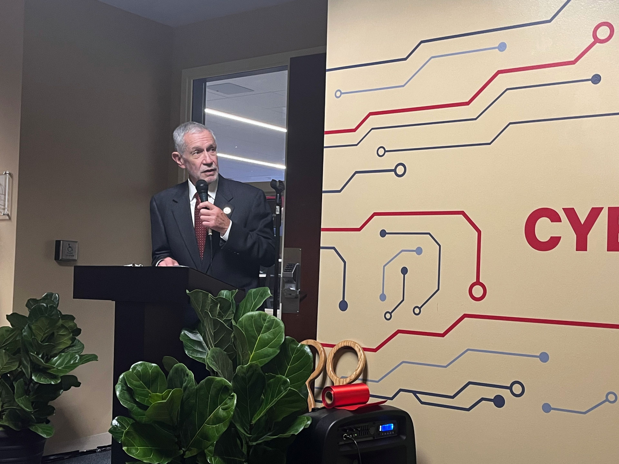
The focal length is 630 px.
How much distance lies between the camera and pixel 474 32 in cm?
208

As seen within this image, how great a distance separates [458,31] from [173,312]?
139cm

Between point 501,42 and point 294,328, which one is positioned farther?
point 294,328

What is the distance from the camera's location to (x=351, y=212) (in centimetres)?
229

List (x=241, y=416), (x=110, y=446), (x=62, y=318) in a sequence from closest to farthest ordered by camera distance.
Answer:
(x=241, y=416) → (x=62, y=318) → (x=110, y=446)

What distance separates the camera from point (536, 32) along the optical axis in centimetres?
198

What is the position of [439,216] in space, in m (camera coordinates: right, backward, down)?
(0.44, -2.11, -0.05)

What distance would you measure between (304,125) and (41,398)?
2085 mm

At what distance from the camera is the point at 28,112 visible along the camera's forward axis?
12.2ft

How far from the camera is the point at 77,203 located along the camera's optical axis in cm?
397

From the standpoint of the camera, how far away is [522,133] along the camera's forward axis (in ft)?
6.52

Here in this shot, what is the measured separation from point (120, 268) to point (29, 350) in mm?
1232

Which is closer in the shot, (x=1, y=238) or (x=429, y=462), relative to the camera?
(x=429, y=462)

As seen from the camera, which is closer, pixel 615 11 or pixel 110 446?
pixel 615 11

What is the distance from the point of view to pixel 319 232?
365cm

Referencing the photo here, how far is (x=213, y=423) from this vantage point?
1714 millimetres

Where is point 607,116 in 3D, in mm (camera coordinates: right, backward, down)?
(883, -1854, -342)

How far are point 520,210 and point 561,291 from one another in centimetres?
28

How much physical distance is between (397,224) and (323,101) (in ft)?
5.59

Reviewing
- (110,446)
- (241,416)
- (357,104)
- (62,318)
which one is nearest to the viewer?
(241,416)

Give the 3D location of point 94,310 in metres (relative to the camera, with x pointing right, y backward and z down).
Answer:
(-1.39, -4.05, 0.51)

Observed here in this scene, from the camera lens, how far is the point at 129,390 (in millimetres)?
1815

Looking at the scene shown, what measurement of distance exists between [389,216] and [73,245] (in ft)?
8.03
